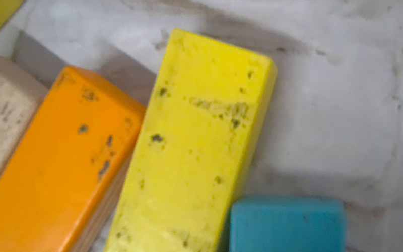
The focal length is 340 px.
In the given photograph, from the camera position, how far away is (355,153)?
0.091m

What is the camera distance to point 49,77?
0.127 metres

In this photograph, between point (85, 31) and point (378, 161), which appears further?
point (85, 31)

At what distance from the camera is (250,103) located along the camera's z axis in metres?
0.088

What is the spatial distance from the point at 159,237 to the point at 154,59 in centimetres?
5.1

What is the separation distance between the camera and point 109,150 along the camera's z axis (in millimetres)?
102

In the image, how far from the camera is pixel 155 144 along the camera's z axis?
0.316ft

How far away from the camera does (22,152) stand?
0.111 m

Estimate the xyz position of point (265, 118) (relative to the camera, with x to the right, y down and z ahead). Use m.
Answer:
(0.020, -0.002, 0.101)

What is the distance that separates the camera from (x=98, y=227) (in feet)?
0.374

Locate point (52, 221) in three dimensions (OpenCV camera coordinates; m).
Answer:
(-0.039, 0.024, 0.107)

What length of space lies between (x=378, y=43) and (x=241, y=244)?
0.065 meters

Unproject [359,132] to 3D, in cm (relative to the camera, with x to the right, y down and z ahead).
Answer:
(4.6, 0.2, 9.1)

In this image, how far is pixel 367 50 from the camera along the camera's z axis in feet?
0.298

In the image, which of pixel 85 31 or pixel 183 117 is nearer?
pixel 183 117

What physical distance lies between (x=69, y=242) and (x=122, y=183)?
19mm

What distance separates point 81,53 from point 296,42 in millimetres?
70

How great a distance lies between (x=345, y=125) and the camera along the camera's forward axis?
92 millimetres

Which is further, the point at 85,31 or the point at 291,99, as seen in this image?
the point at 85,31

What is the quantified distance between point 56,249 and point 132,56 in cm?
5.6

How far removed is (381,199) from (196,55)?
0.209ft
